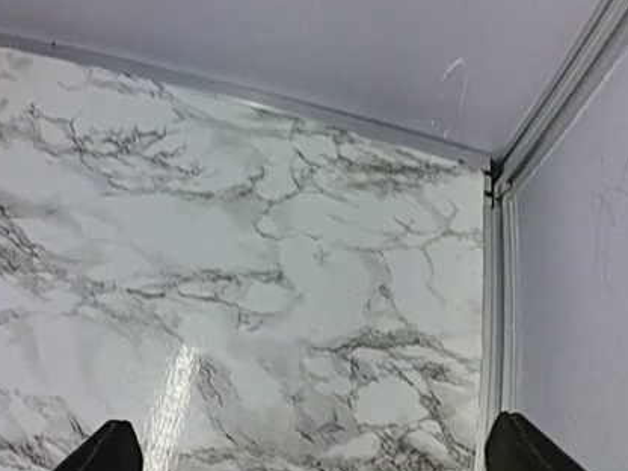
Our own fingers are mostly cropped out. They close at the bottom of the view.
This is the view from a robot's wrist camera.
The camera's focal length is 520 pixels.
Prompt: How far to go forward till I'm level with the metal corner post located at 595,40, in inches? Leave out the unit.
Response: 14

